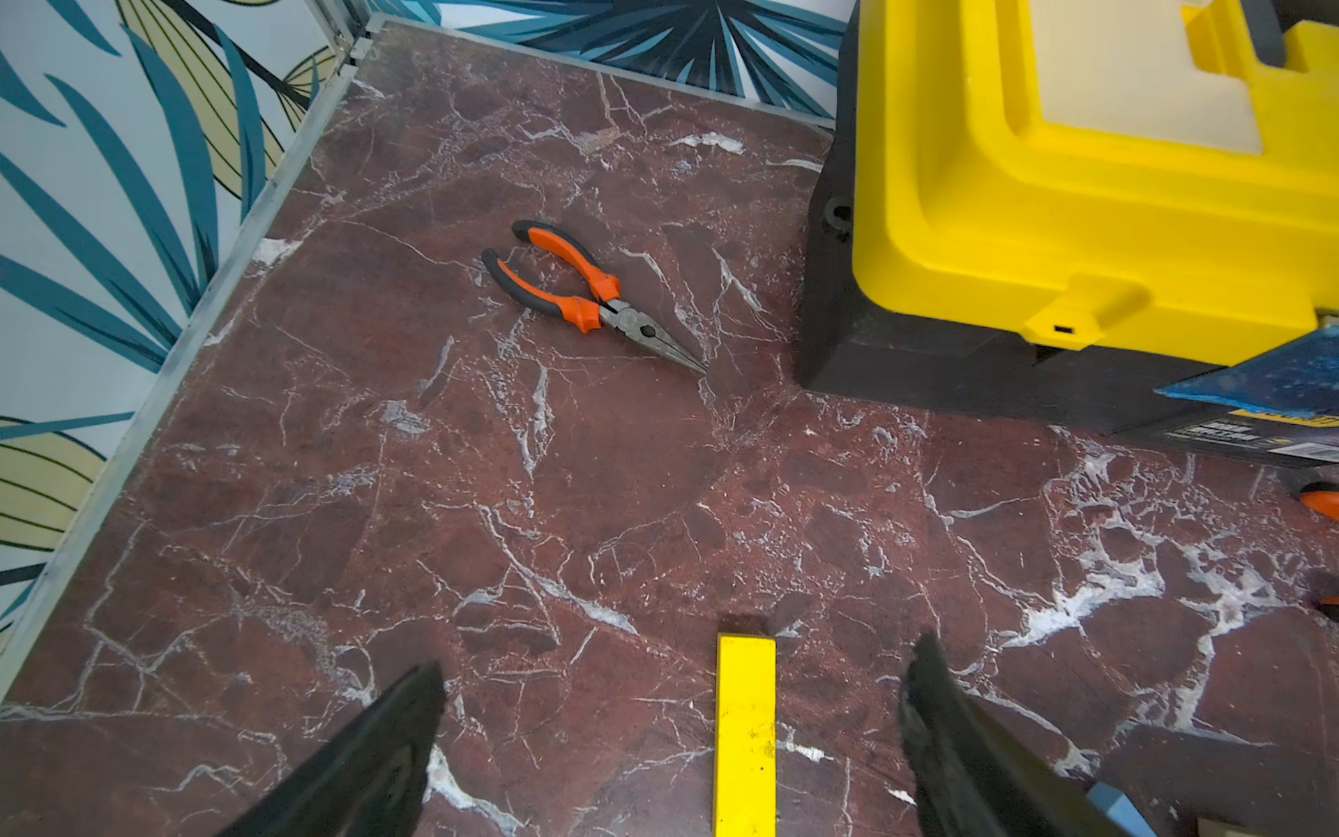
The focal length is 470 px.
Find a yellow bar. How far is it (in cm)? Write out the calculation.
Position in the image: (746, 655)
Edges: (716, 735), (775, 735)
Apparent size = 775 - 716 = 59 px
Real size ~ 3.0 cm
Distance from the camera = focal length * real size / apparent size = 470 * 3.0 / 59 = 23.9 cm
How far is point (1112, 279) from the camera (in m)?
0.156
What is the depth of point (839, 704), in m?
0.259
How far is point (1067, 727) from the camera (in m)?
0.260
